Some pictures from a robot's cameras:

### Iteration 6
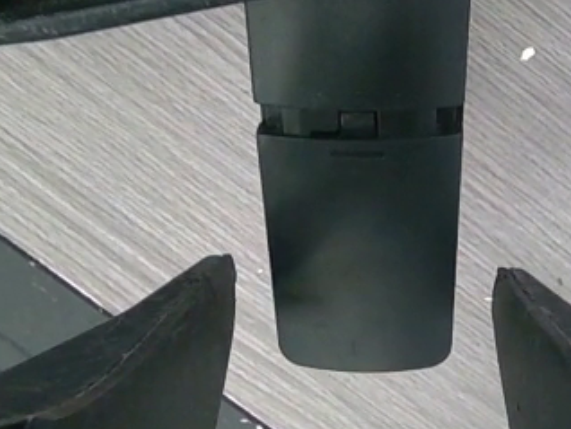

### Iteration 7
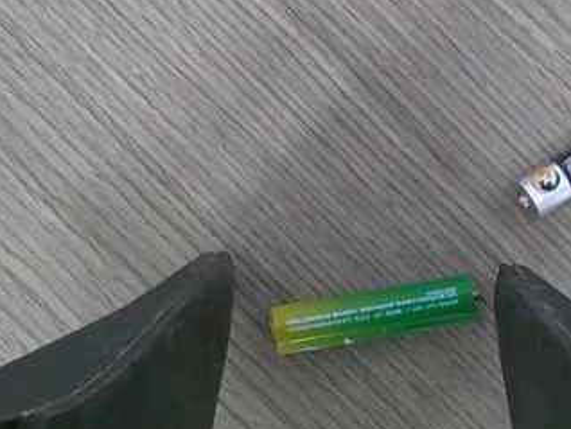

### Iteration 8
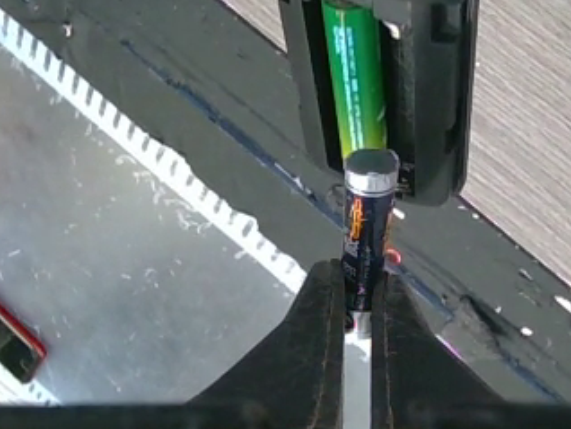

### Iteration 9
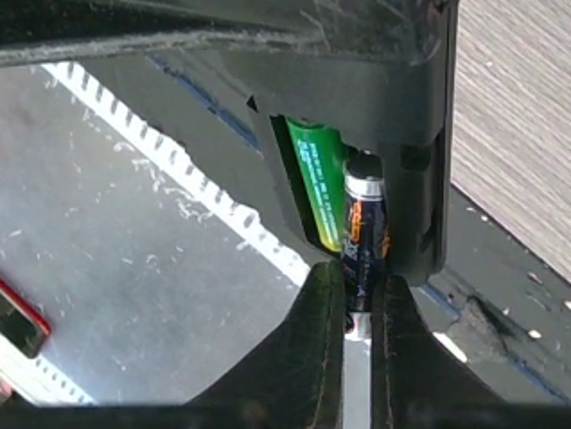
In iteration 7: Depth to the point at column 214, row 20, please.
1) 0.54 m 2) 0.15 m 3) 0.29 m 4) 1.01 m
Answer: 2) 0.15 m
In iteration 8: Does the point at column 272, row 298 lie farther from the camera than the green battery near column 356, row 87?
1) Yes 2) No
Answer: 1) Yes
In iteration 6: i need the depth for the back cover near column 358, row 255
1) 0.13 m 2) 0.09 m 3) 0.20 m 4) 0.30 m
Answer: 1) 0.13 m
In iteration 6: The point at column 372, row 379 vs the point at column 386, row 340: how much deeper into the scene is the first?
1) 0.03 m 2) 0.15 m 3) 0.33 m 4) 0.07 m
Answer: 2) 0.15 m
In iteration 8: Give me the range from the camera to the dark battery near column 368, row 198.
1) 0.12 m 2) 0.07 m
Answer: 1) 0.12 m
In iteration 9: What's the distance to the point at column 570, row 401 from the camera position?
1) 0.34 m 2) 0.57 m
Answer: 1) 0.34 m
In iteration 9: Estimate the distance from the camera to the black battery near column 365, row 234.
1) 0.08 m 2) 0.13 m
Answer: 2) 0.13 m
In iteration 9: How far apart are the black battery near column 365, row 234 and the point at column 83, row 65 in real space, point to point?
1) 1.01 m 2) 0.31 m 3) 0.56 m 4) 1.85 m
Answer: 2) 0.31 m
